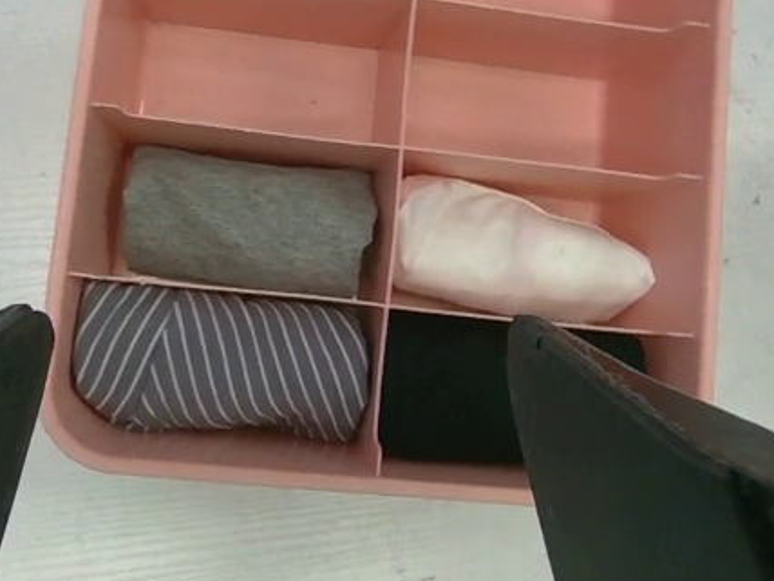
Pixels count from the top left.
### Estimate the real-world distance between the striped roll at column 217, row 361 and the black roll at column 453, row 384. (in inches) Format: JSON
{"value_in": 3.4}

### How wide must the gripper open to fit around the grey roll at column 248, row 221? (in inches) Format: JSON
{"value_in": 2.0}

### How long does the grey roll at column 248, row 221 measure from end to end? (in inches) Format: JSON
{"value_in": 3.9}

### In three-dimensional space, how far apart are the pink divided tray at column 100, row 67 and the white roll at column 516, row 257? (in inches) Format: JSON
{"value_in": 6.9}

